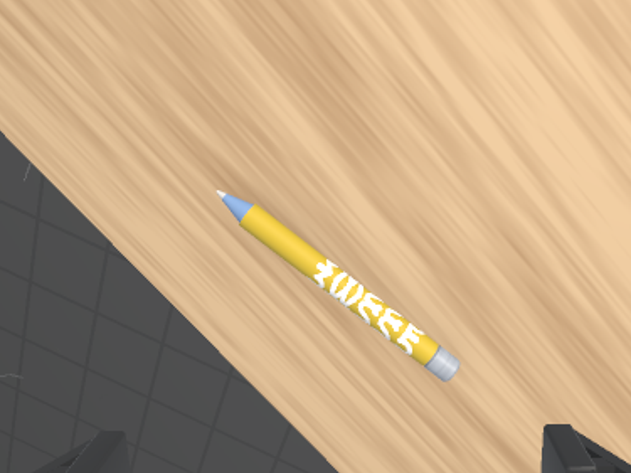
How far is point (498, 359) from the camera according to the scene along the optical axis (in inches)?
10.25

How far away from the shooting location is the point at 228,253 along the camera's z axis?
0.28 metres

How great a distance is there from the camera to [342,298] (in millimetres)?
261

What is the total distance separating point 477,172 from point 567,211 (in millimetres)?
35

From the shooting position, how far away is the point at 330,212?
0.856ft

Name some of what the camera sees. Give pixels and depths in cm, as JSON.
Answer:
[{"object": "pen", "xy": [342, 286], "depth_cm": 25.9}]

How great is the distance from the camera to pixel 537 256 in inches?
9.45

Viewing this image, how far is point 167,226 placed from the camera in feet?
0.94

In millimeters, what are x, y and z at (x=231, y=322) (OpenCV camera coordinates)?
(-37, 38, 296)

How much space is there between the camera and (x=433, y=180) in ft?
0.80

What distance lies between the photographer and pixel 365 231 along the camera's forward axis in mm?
259

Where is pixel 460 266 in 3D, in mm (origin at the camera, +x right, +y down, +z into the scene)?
(56, 12, 251)
